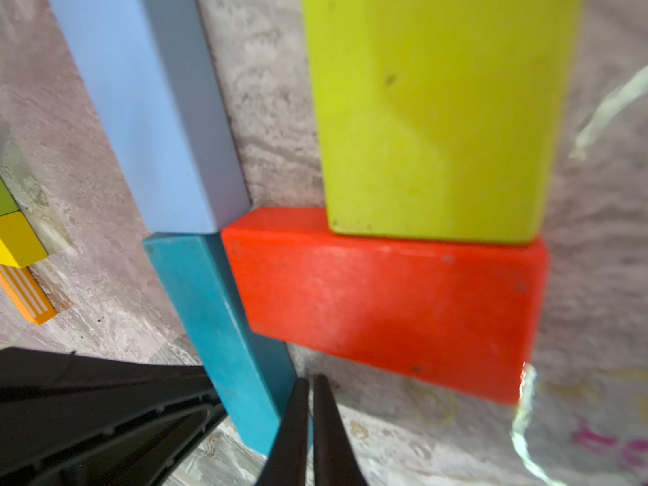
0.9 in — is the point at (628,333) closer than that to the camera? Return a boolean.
False
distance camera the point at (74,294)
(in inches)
Around 7.0 in
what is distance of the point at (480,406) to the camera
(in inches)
Around 2.8 in
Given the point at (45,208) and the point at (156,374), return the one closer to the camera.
The point at (156,374)
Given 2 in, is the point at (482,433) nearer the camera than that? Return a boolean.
False
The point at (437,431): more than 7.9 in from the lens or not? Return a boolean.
False
